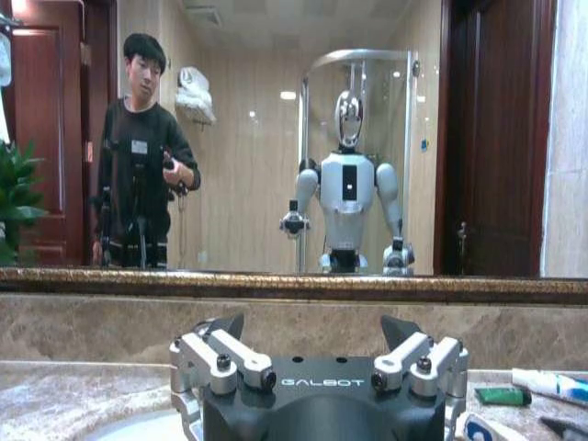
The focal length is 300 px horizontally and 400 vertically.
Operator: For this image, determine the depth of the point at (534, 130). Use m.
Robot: 1.179 m
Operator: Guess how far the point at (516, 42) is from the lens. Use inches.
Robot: 51.9 in
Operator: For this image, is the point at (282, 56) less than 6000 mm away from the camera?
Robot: yes
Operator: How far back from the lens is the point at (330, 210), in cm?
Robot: 143.4 cm
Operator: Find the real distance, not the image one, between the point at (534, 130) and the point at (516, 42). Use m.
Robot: 0.363 m
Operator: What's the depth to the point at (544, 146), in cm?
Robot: 111.4 cm
